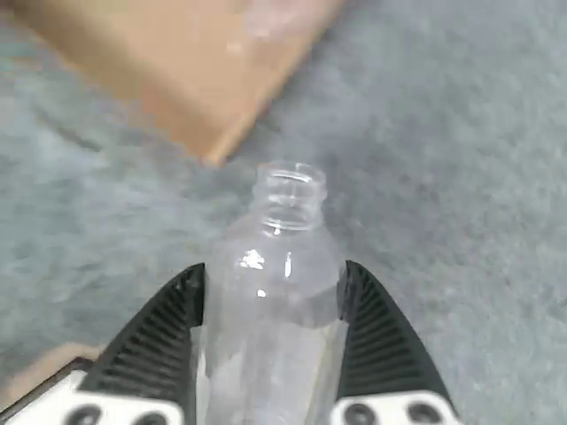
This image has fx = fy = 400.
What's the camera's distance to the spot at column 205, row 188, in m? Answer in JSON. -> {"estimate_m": 0.245}
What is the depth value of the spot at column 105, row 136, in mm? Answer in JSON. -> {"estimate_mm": 231}
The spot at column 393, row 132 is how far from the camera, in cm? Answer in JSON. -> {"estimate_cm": 26.5}
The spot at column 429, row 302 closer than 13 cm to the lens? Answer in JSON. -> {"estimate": false}
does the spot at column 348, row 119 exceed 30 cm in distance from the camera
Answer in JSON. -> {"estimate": false}
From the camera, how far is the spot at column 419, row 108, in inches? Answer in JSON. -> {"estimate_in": 10.5}
